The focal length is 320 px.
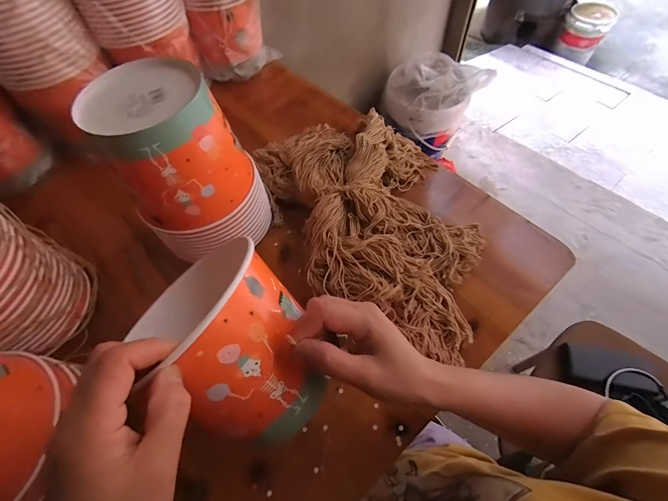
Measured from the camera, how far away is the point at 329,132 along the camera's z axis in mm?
537

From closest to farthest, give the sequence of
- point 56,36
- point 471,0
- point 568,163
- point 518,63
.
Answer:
point 56,36, point 471,0, point 568,163, point 518,63

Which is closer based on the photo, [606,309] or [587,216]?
[606,309]

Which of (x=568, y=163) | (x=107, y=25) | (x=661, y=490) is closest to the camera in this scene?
(x=661, y=490)

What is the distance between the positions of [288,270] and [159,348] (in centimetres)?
26.4

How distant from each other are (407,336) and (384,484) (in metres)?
0.183

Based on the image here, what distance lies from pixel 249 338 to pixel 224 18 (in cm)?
65.2

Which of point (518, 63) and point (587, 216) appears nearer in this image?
point (587, 216)

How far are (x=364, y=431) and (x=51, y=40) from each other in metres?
0.678

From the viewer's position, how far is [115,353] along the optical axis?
0.586ft

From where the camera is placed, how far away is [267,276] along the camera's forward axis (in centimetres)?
27.6

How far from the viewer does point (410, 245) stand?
414 mm

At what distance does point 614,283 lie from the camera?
1.098 metres

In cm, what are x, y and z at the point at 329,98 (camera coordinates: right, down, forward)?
(-0.8, -30.1, 64.0)

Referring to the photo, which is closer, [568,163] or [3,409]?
[3,409]

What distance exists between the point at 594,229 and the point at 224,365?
58.11 inches

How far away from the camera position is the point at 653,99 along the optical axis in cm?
198.7

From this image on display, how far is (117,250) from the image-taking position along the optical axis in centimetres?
49.3

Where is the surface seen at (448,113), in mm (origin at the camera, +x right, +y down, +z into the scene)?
(406, -485, 1150)

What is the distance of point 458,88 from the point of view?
1114 millimetres

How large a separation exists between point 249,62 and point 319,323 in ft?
2.186

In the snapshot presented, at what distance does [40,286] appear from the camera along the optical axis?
0.379m

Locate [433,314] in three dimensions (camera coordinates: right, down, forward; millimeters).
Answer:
(117, 76, 379)
